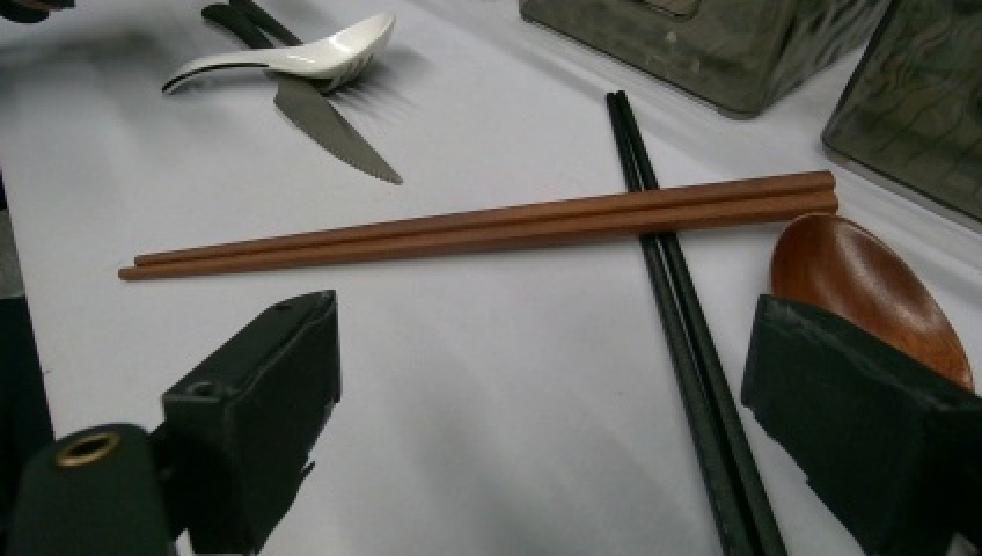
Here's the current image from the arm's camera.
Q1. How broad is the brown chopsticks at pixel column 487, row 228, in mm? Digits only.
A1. 14

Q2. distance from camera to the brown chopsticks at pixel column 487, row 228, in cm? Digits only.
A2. 17.6

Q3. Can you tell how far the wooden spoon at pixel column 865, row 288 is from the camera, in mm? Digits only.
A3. 132

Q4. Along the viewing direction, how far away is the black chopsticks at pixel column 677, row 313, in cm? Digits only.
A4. 15.1

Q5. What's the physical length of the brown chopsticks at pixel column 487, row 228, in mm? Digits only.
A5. 253

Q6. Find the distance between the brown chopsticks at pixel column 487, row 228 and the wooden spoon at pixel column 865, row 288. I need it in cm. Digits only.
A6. 11.1

